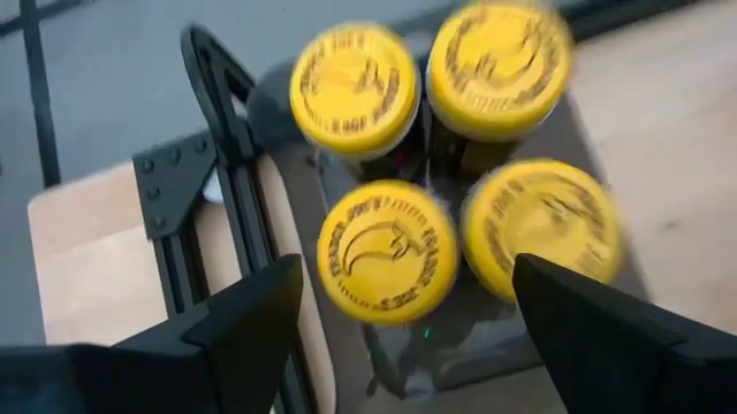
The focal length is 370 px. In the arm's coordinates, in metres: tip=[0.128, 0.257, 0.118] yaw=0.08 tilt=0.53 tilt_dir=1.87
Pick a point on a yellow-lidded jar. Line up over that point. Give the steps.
Yellow-lidded jar: at (387, 243)
Where the gripper would land: (407, 275)
Offset right in the picture ≈ -0.006 m
Offset up in the picture ≈ 0.011 m
Picture right, in the arm's axes = (cos(yaw), sin(yaw)) = (cos(0.08), sin(0.08)) = (0.997, 0.080)
Picture up, in the arm's axes = (-sin(yaw), cos(yaw)) = (-0.080, 0.997)
Move = offset right * picture right + offset up * picture up = -0.006 * (0.997, 0.080) + 0.011 * (-0.080, 0.997) = (-0.007, 0.010) m
Target = tip + move = (0.128, 0.257) + (-0.007, 0.010) = (0.121, 0.267) m
Length of the move = sqrt((-0.007)^2 + 0.010^2) = 0.012 m
Lined up already (within 0.02 m)? 0.012 < 0.02, so yes
